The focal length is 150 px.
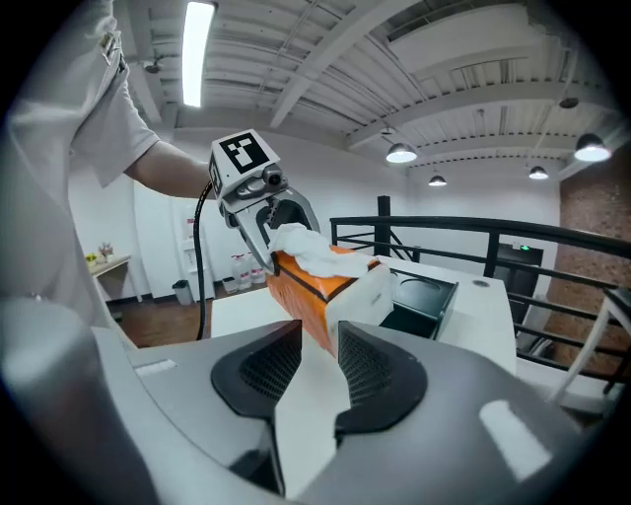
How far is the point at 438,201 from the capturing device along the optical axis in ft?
11.702

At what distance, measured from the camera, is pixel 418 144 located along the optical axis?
2.918m

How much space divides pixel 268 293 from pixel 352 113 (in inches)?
131.00

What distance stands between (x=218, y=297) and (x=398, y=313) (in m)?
2.374

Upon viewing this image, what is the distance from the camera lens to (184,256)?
168.5cm

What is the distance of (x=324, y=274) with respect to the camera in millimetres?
122

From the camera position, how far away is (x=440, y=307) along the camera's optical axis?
0.198 meters

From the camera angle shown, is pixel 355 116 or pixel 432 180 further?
pixel 432 180

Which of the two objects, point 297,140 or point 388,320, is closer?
point 388,320

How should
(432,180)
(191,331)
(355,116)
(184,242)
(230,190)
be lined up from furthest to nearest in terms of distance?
(432,180), (355,116), (184,242), (191,331), (230,190)

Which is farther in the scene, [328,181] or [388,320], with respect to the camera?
[328,181]

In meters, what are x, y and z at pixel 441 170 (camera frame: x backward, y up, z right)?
(-3.369, 2.397, 3.727)

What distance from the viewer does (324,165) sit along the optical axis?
9.066 ft

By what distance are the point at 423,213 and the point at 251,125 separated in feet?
16.084

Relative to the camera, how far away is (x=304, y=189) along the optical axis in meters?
2.621

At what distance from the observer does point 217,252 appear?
208.7 cm

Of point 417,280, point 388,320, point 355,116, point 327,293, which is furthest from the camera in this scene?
point 355,116

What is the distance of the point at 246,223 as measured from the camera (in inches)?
6.92

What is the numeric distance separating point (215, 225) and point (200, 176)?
2288mm

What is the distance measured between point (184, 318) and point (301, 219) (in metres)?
2.170

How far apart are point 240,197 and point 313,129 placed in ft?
11.075

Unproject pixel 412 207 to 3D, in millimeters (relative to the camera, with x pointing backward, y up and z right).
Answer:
(-4151, 1345, 3032)

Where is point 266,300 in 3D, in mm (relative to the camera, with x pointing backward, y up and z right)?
(-406, -145, -145)
